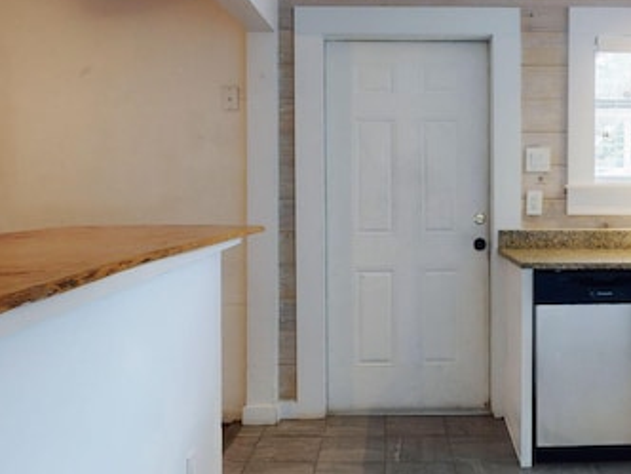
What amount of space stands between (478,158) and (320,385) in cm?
147

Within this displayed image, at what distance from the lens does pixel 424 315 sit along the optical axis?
319 centimetres

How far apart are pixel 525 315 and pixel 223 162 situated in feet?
5.67

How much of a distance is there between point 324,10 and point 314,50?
0.71 feet

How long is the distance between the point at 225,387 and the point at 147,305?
175 centimetres

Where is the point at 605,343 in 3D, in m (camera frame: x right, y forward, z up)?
(1.29, 2.48, -0.48)

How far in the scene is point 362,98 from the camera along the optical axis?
3126 mm

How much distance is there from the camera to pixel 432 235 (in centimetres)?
315

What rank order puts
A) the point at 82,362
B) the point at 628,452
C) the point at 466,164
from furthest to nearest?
the point at 466,164, the point at 628,452, the point at 82,362

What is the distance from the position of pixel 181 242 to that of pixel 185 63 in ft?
6.00

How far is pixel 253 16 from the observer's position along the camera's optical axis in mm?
2725

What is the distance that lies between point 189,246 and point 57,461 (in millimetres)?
549

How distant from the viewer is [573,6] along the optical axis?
112 inches

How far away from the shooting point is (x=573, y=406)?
8.31ft

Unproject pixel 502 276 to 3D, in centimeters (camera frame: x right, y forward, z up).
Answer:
(100, 300, -21)

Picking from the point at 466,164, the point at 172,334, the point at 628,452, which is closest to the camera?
the point at 172,334

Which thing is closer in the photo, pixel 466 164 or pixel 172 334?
pixel 172 334

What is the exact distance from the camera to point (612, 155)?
9.70 ft

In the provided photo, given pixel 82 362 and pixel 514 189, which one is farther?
pixel 514 189

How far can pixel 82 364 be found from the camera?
136cm

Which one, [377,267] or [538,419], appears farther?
[377,267]

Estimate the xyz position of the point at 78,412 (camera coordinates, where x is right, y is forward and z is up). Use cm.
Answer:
(-47, 135, -35)

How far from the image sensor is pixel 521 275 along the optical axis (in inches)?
99.2
